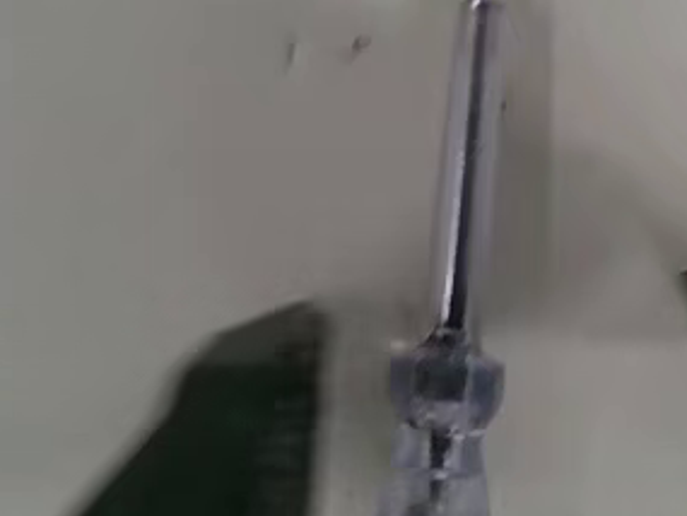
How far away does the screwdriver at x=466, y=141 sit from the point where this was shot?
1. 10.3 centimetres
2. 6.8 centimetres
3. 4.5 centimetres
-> 1
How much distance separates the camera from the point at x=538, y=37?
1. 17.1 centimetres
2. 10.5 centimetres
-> 2
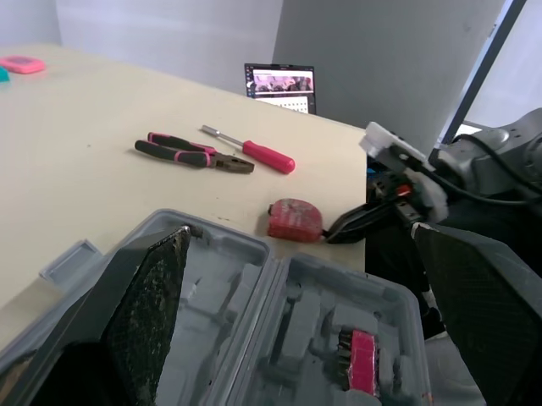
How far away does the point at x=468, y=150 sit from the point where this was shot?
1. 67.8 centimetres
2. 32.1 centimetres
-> 2
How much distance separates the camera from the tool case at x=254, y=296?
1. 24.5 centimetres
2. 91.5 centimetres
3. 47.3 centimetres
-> 1
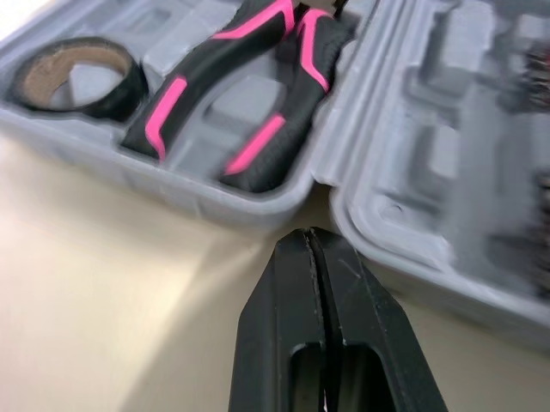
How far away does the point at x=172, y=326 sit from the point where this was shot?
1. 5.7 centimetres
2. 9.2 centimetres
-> 2
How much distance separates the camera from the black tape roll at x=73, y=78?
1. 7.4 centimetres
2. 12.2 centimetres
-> 2
